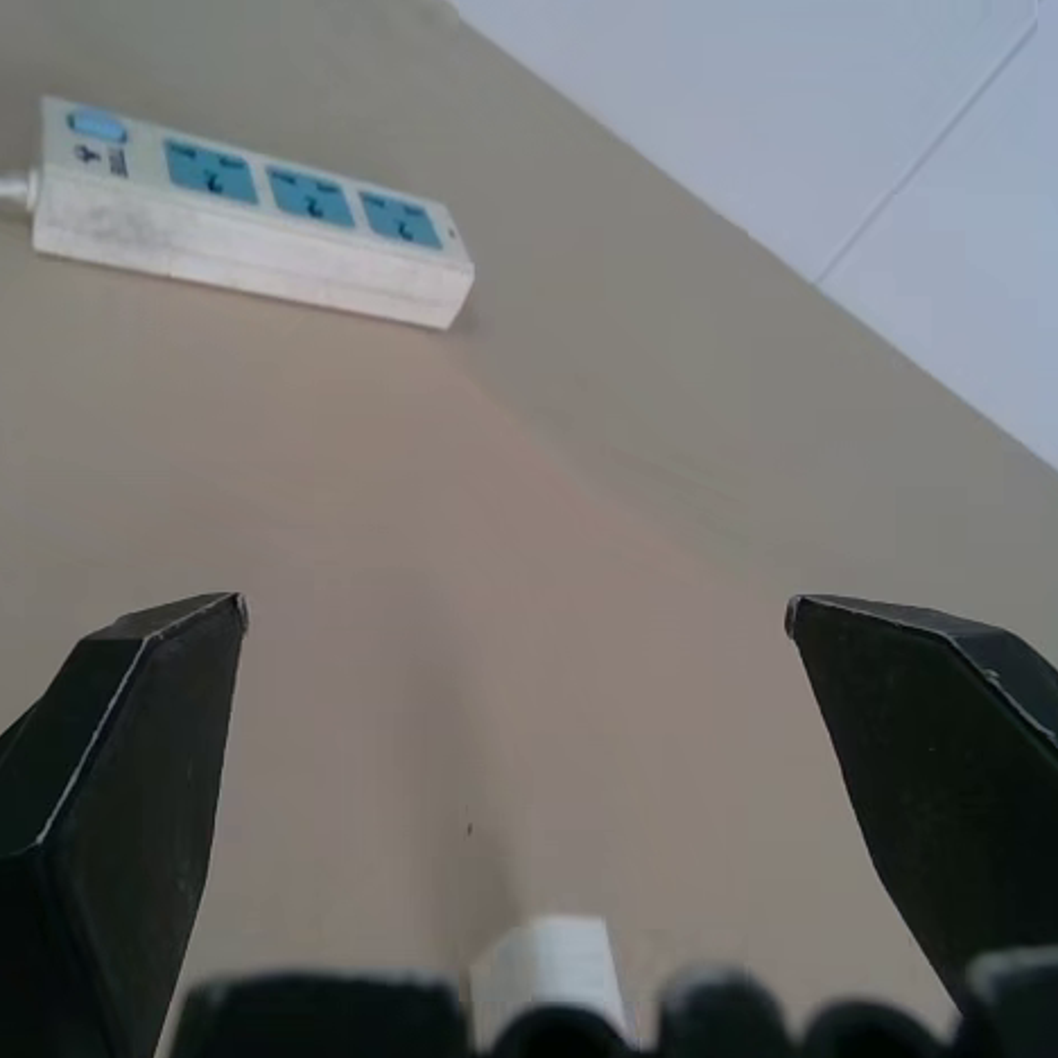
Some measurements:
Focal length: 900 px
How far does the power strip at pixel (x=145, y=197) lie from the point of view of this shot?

Around 0.331 metres.

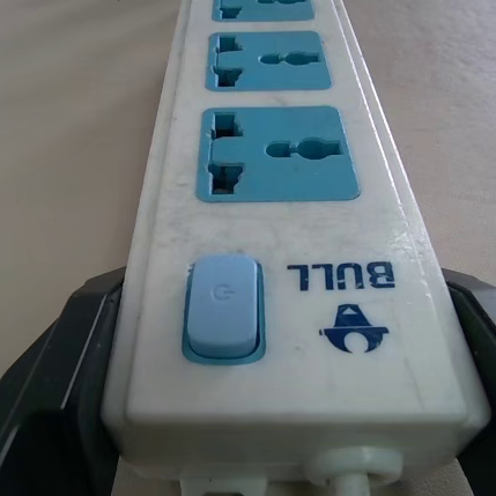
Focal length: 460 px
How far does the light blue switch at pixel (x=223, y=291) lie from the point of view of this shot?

Around 0.071 metres.

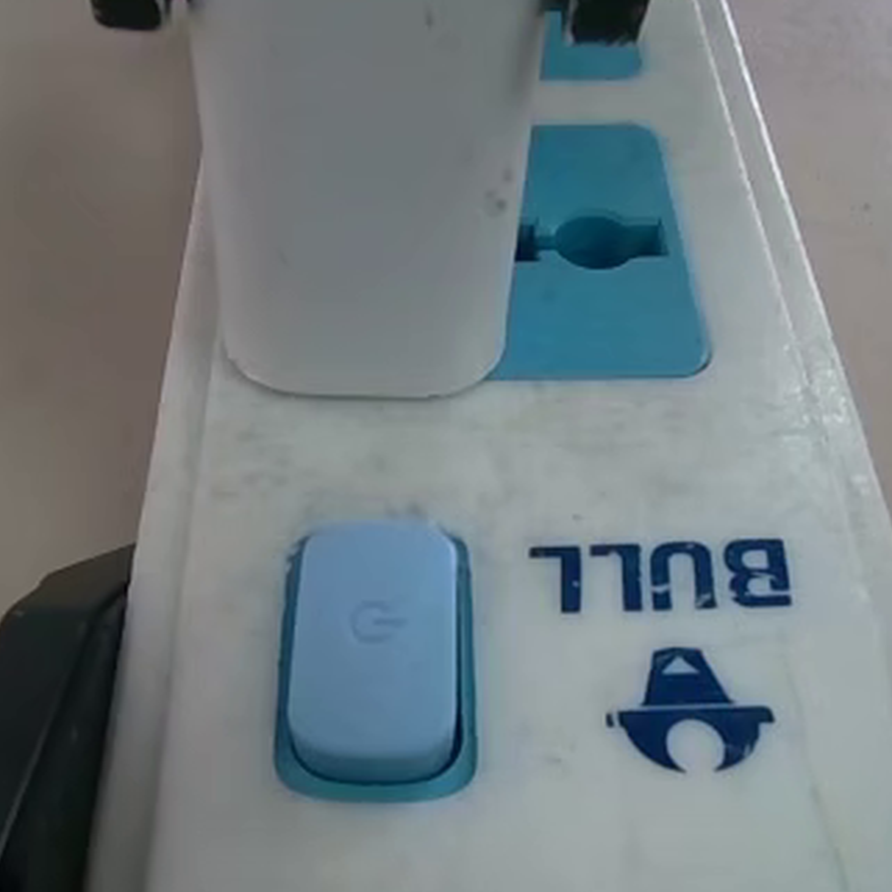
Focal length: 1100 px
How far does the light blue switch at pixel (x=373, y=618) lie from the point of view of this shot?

Around 0.075 metres.

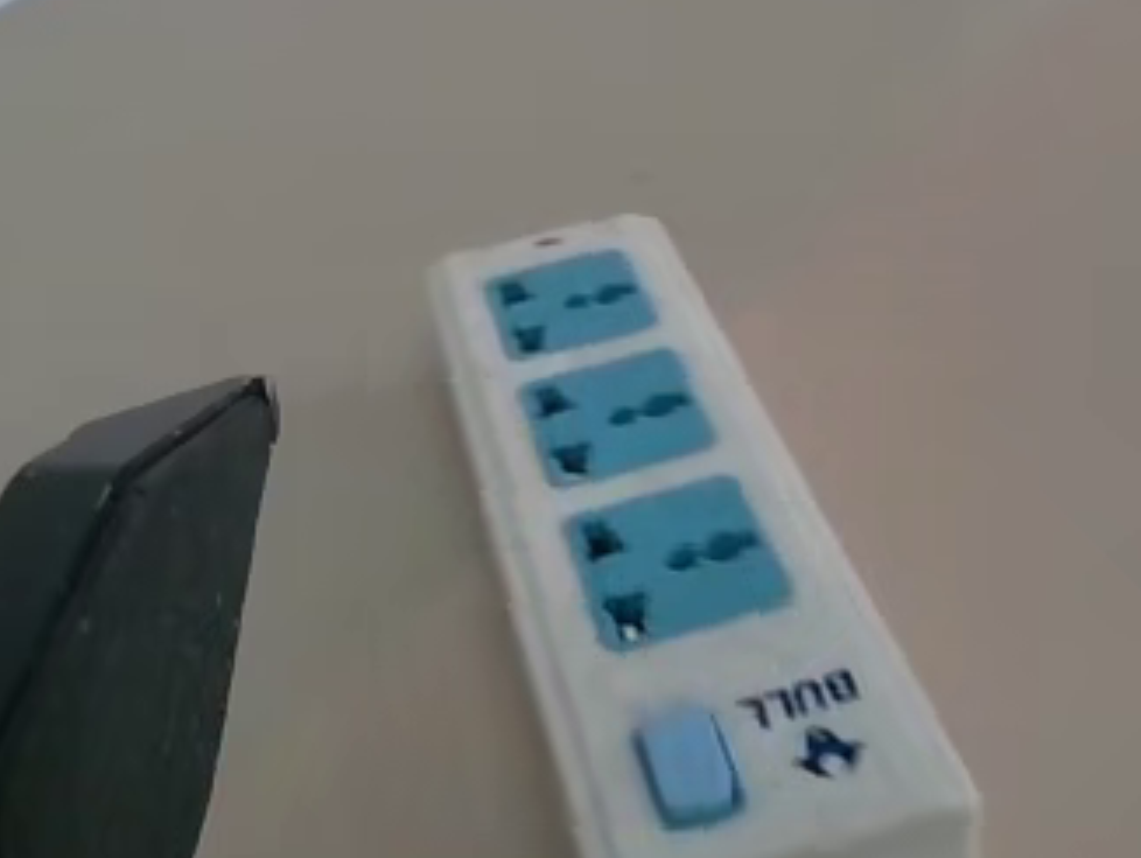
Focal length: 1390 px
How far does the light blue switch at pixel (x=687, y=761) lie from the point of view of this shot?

Around 0.200 metres.

